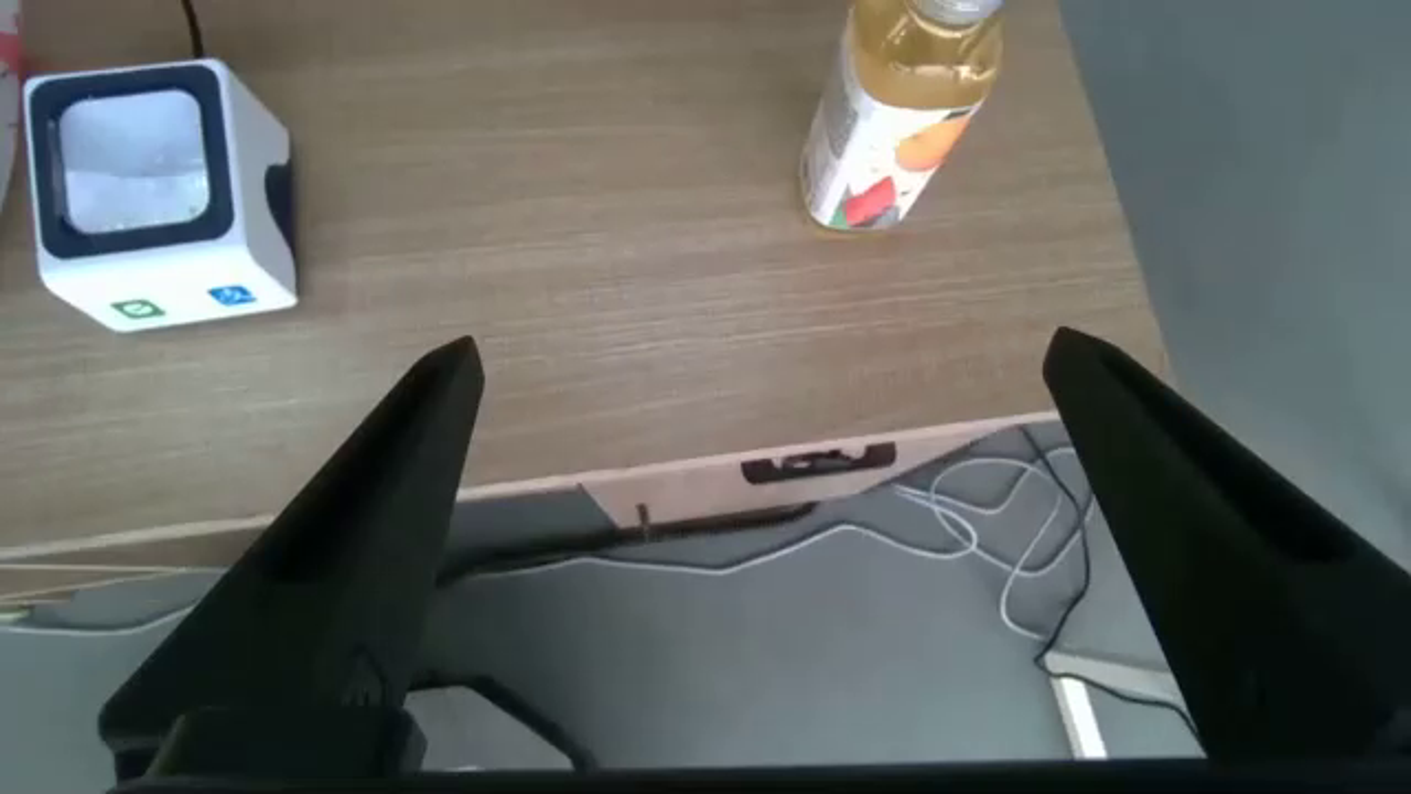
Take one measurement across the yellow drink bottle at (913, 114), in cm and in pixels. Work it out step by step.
True span ≈ 6.7 cm
Edge pixels: (825, 86), (964, 130)
Apparent span = √((964 − 825)² + (130 − 86)²) = 146 px
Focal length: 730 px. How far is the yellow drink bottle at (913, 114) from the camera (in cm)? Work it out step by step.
Depth = focal length × true span ÷ apparent span = 730 × 6.7 ÷ 146 = 33.5 cm
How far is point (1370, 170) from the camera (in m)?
1.383
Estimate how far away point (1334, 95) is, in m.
1.426
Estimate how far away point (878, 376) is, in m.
0.406
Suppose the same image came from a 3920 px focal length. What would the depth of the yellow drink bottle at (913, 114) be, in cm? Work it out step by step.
Depth = focal length × true span ÷ apparent span = 3920 × 6.7 ÷ 146 = 179.9 cm
